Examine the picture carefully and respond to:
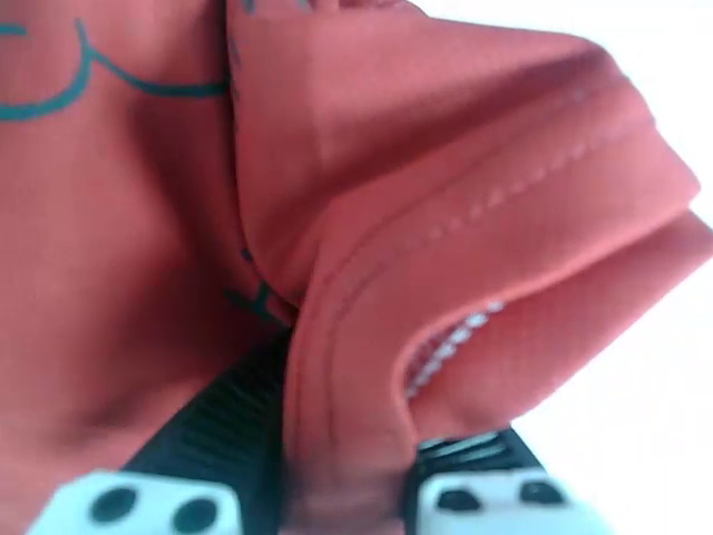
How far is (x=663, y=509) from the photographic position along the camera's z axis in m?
0.257

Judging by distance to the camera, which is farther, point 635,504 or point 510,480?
point 635,504

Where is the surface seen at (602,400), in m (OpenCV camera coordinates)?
(0.109, 0.062, 0.235)

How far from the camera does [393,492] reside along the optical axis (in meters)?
0.092

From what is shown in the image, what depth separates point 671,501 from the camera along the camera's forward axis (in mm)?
258

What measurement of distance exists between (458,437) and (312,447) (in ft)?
0.089

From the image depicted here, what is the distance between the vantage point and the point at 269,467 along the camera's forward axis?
0.290 feet

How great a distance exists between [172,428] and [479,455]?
0.055m

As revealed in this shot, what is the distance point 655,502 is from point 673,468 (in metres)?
0.019

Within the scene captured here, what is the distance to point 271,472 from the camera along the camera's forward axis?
9.0cm

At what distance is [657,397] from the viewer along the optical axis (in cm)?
24.6

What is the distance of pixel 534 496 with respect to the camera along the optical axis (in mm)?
77

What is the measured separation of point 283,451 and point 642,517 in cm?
23.6

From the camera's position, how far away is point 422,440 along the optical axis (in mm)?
93

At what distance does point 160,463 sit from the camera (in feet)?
0.275

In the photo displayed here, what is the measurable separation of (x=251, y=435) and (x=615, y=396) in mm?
203

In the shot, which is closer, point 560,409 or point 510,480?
point 510,480

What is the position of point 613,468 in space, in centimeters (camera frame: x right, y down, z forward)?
(11.7, 9.6, 24.2)

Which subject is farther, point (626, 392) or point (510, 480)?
point (626, 392)

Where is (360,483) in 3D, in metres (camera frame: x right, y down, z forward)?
(-0.002, 0.040, 0.093)
